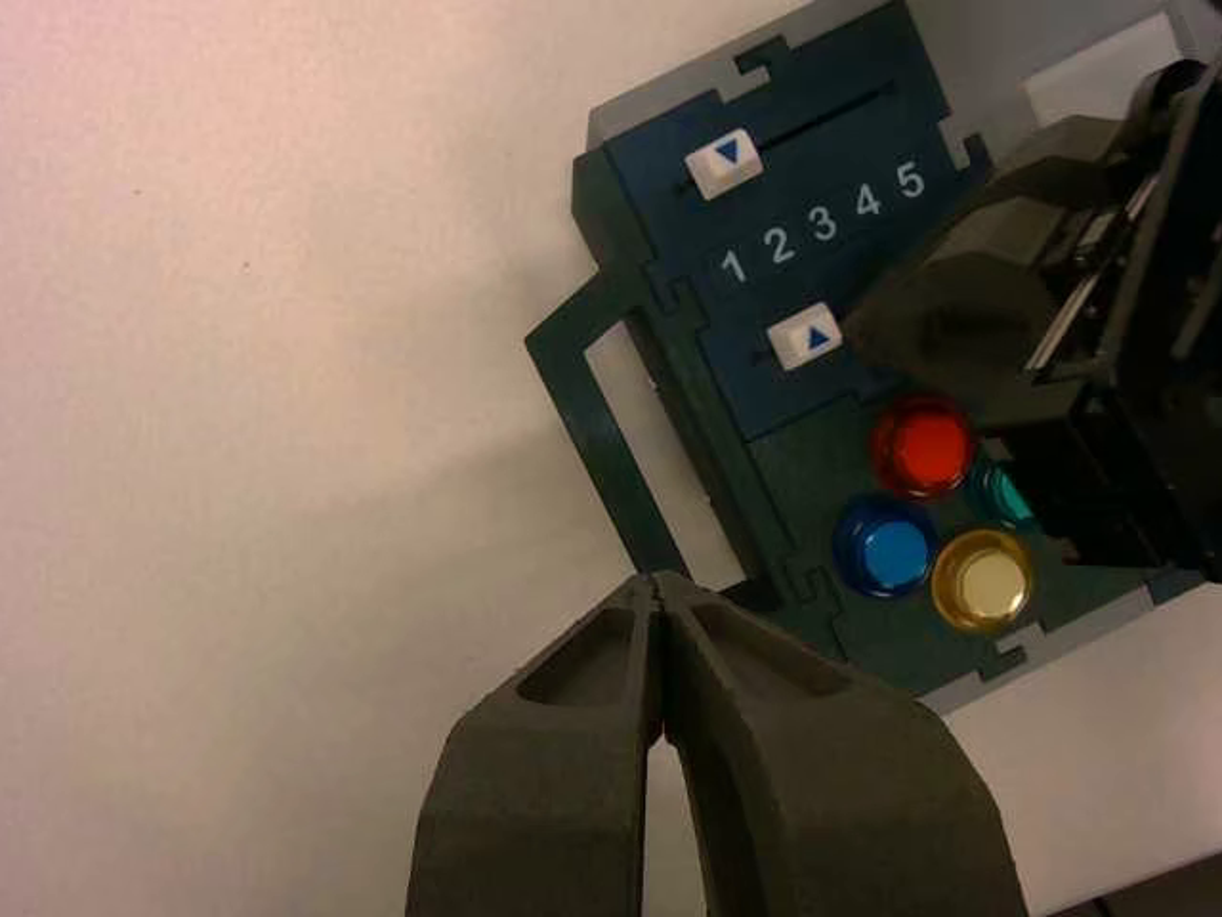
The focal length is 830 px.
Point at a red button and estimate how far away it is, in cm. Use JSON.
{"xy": [921, 434], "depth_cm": 24.7}
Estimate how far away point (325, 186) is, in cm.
32.3
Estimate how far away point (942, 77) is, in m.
0.246
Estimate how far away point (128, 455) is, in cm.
33.0
